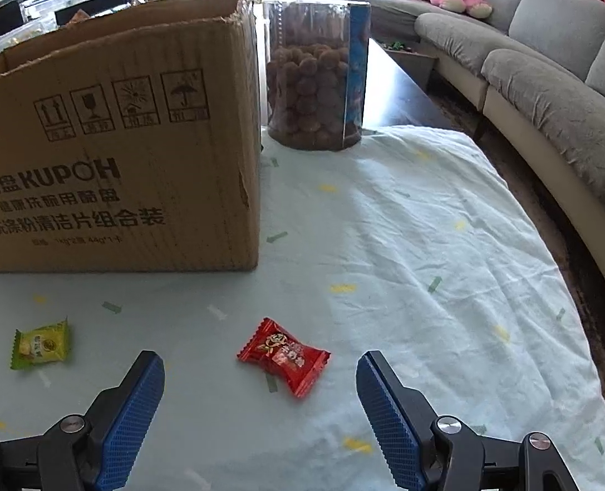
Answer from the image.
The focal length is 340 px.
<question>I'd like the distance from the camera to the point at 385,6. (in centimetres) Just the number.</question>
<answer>139.3</answer>
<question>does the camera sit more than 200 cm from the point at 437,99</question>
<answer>No.</answer>
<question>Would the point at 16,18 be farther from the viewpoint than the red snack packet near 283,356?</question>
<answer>Yes.</answer>
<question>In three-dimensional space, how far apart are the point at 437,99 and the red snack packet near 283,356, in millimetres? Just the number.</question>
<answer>1637</answer>
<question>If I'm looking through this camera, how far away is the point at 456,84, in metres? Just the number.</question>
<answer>1.223</answer>
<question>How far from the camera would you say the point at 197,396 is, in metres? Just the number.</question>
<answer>0.155</answer>
